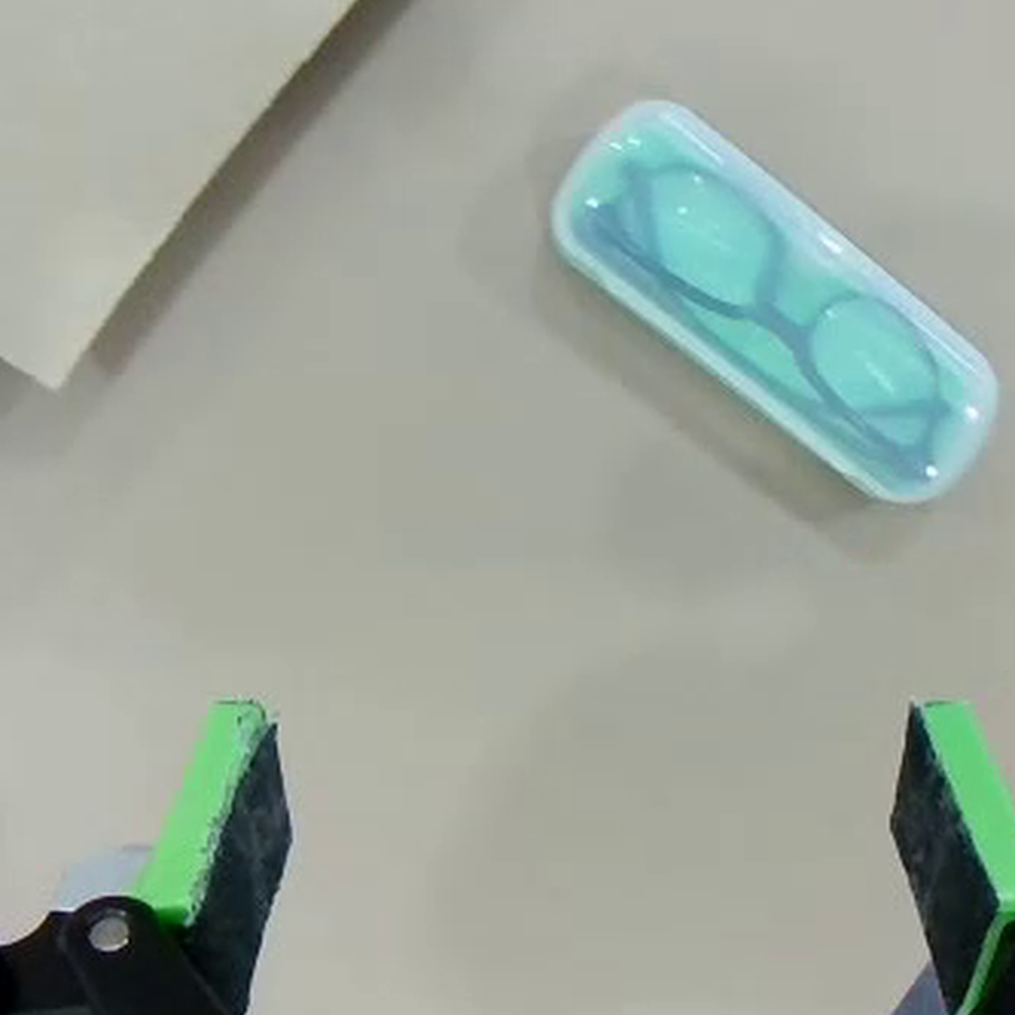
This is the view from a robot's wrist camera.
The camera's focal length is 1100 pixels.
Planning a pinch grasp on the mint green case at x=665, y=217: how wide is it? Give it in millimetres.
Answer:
My estimate is 60 millimetres.
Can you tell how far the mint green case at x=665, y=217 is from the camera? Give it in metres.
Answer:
Around 0.335 metres.
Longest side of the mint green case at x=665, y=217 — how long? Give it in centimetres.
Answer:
15.8 centimetres, roughly.
